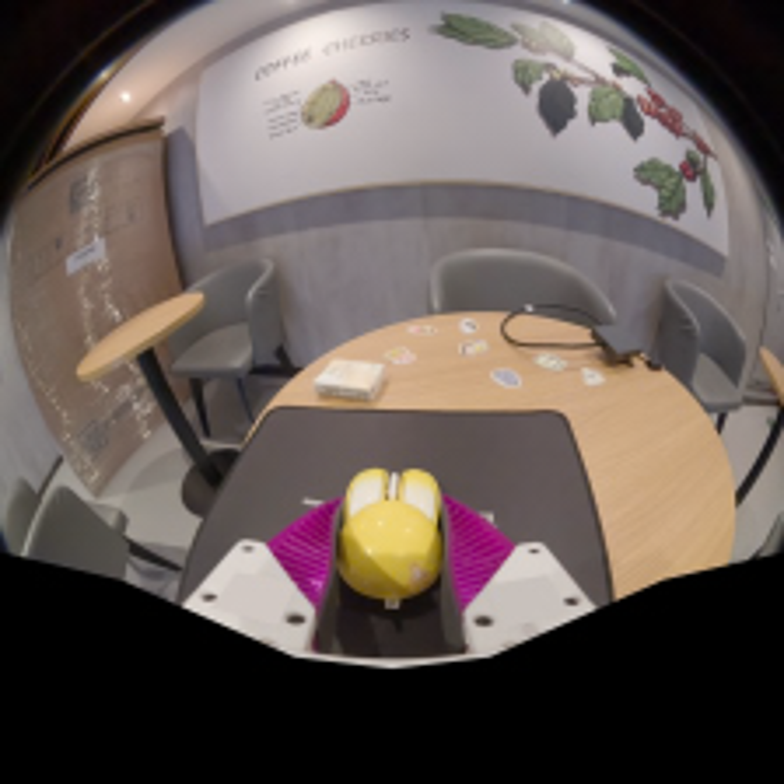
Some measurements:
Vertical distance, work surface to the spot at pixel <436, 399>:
0.00 metres
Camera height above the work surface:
0.19 metres
